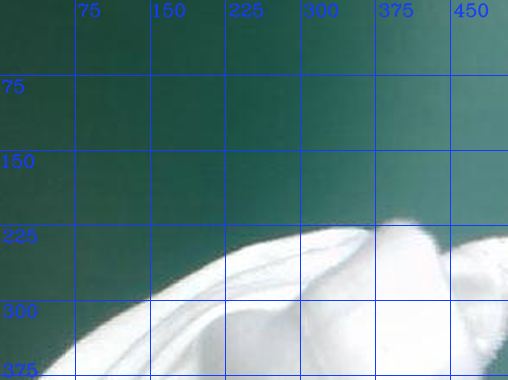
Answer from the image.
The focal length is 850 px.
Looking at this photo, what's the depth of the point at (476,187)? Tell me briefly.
That's 21 inches.
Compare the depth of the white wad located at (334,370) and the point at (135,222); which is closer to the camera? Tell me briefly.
Going with the white wad located at (334,370).
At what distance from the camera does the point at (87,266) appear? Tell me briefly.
Maybe 22 inches.
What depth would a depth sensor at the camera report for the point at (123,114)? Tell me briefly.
25 inches from the camera.
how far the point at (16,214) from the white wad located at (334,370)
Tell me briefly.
Estimated: 20 inches.
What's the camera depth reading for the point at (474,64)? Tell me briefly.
24 inches, roughly.
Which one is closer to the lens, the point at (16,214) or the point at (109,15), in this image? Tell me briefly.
Looks like the point at (16,214).
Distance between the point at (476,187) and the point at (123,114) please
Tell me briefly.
I get 10 inches.
